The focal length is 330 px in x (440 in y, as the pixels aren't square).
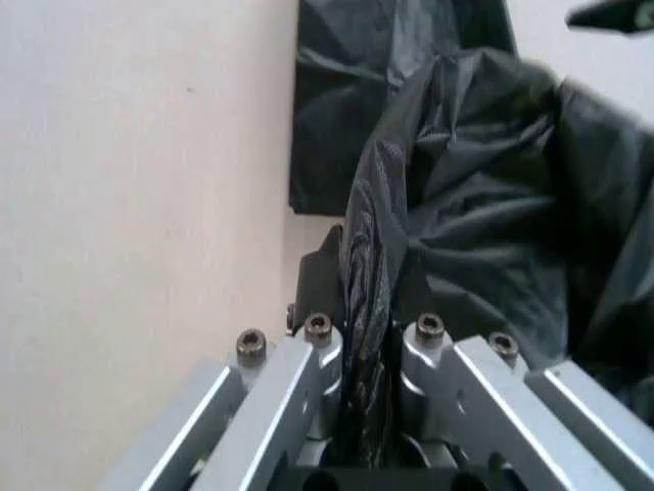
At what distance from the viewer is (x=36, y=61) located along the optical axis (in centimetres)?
33.9

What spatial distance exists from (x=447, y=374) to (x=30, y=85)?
0.453 m

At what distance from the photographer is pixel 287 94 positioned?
406 millimetres

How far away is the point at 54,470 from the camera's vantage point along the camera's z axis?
42.7 centimetres

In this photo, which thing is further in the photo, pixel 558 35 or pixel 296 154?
pixel 558 35

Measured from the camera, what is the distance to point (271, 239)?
441mm

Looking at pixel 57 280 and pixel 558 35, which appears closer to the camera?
pixel 57 280

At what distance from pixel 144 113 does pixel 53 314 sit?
8.46 inches

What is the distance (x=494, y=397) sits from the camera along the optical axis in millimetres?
70

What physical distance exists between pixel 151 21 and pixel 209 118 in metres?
0.093

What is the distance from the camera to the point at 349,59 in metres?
0.365

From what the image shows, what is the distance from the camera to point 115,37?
1.152ft

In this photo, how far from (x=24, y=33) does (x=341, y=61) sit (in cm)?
32.7

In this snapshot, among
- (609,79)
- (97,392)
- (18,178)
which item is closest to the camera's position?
(18,178)

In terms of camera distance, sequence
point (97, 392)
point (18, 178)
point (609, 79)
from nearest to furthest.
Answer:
point (18, 178), point (97, 392), point (609, 79)

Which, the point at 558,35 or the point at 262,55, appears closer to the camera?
the point at 262,55

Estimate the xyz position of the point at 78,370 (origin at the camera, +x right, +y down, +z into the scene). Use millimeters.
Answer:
(-313, 117, 412)

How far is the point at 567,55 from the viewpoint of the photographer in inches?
18.79

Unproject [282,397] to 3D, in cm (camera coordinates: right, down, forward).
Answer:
(-0.9, 2.5, 7.2)

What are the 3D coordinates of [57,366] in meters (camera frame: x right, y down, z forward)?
(-0.333, 0.112, 0.405)

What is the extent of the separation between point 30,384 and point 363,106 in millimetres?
476

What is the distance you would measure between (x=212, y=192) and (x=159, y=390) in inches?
8.47

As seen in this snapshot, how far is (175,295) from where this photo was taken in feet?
1.397
